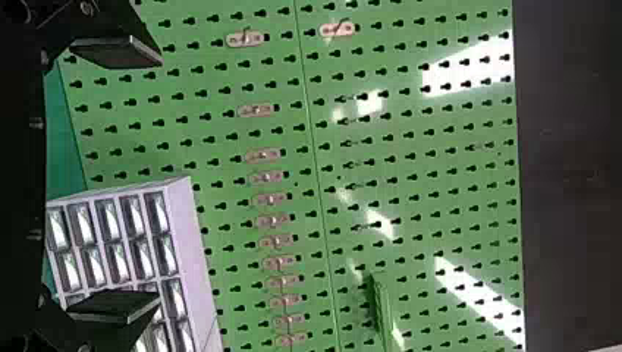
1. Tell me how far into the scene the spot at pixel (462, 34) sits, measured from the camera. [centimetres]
I'd estimate 71.5 centimetres.
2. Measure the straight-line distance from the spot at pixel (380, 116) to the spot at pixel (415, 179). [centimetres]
~17.1 centimetres
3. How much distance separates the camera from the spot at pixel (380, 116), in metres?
It's 0.737 metres away.
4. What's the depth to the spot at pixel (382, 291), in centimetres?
Roughly 70.5 centimetres.
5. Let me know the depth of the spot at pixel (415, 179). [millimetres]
Looks like 753 millimetres.
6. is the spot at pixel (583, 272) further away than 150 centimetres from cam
No
